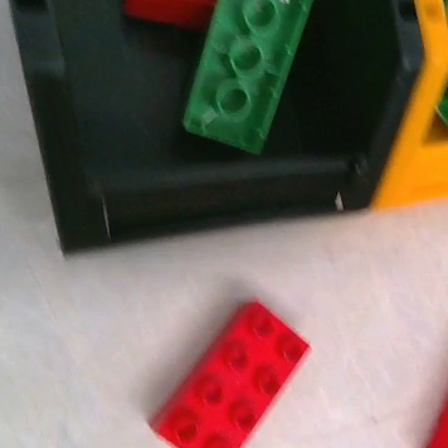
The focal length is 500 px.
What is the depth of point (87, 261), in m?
0.19
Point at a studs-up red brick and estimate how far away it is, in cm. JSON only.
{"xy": [220, 403], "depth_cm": 18.4}
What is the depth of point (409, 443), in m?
0.24
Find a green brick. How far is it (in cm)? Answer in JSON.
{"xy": [257, 27], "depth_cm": 18.1}
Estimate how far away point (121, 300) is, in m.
0.20
